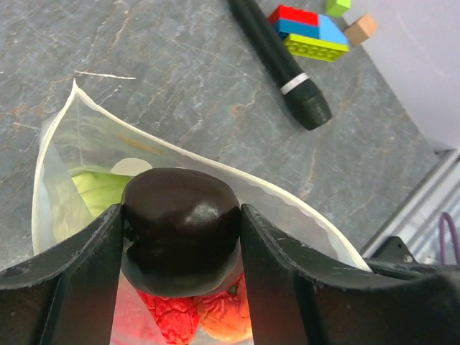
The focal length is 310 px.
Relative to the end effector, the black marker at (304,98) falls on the right.
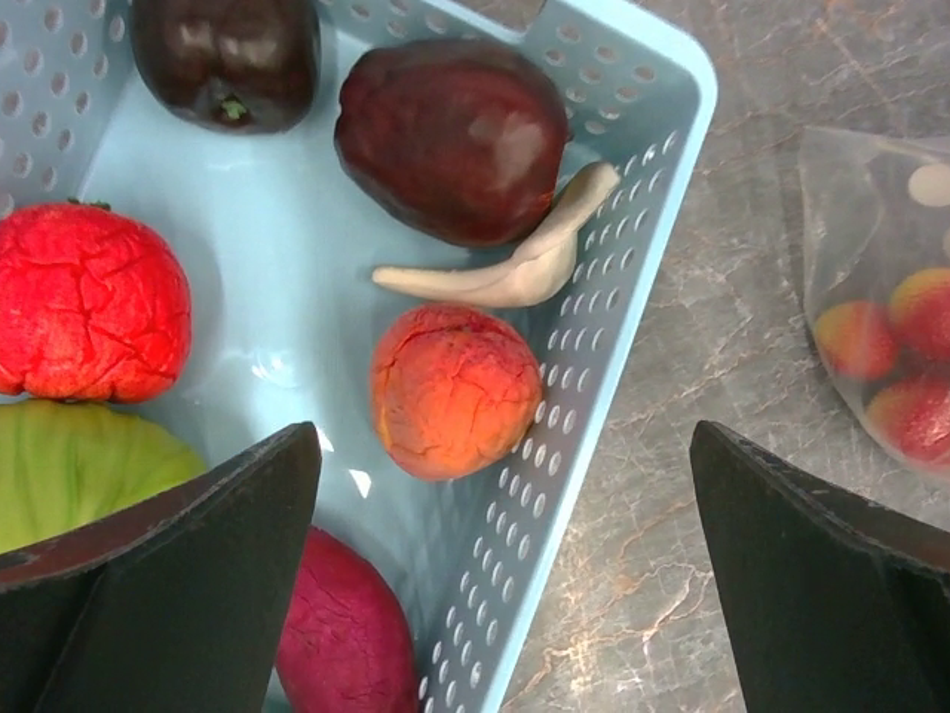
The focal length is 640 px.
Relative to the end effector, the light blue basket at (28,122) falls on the left.
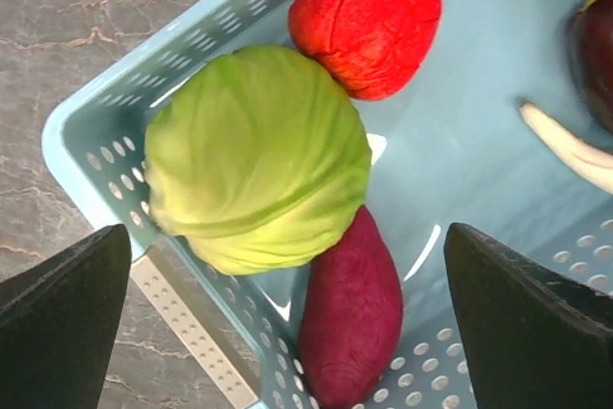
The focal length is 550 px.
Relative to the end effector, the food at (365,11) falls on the right.
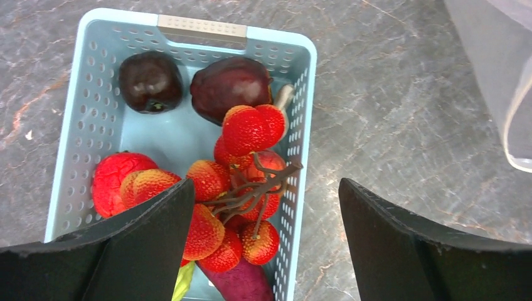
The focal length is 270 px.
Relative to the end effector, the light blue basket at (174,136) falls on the left.
